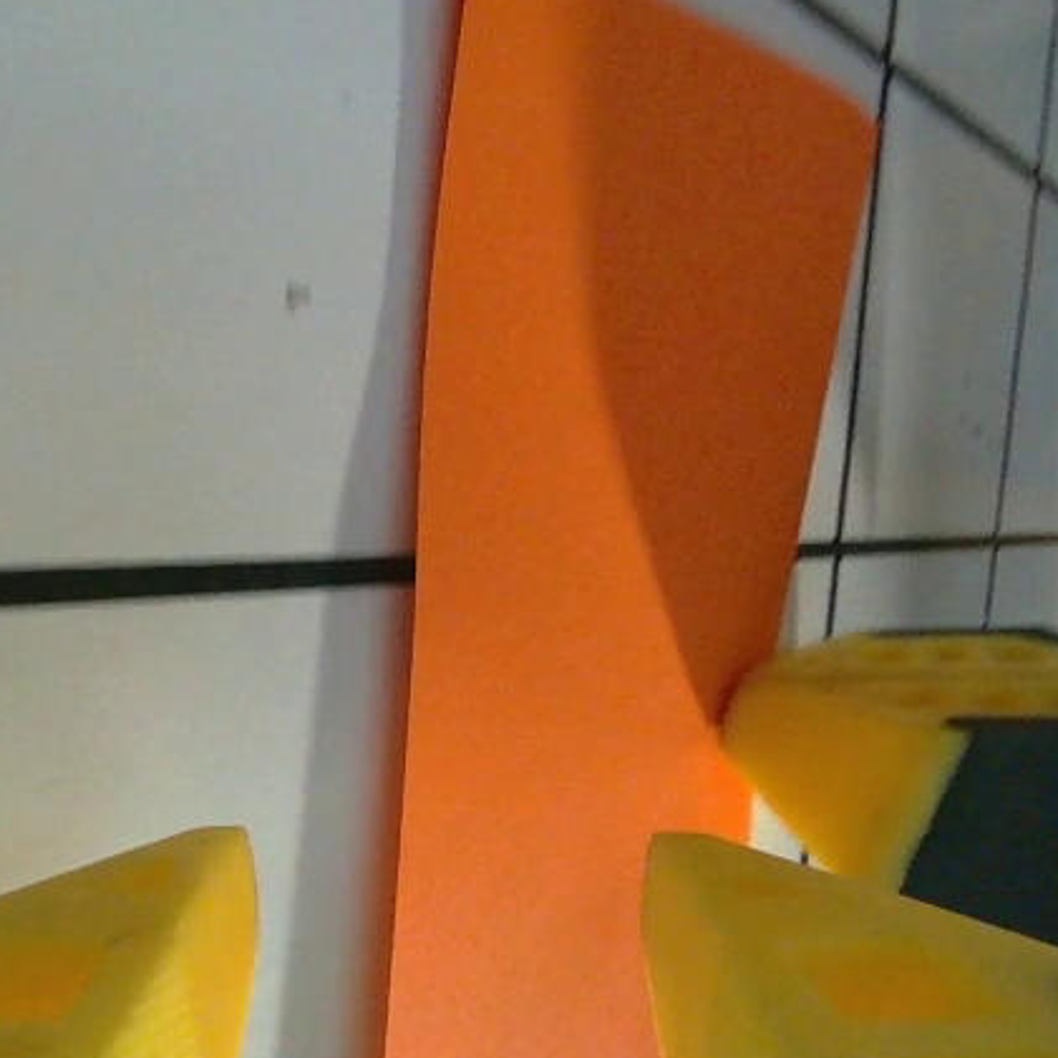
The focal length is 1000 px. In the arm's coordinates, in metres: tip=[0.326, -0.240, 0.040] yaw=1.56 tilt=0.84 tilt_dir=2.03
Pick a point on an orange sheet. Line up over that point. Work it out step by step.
Orange sheet: pixel (656, 185)
Spot straight below the gripper: (264, 794)
Offset right in the picture ~ 0.070 m
Offset up in the picture ~ 0.078 m
Picture right, in the arm's axes = (cos(yaw), sin(yaw)) = (cos(1.56), sin(1.56)) = (0.011, 1.000)
Picture up, in the arm's axes = (-sin(yaw), cos(yaw)) = (-1.000, 0.011)
Move = offset right * picture right + offset up * picture up = 0.070 * (0.011, 1.000) + 0.078 * (-1.000, 0.011) = (-0.077, 0.071) m
Goal = tip + move = (0.326, -0.240) + (-0.077, 0.071) = (0.249, -0.169) m
Length of the move = sqrt((-0.077)**2 + 0.071**2) = 0.105 m
Lined up already (within 0.02 m)? 0.105 >= 0.02, so no
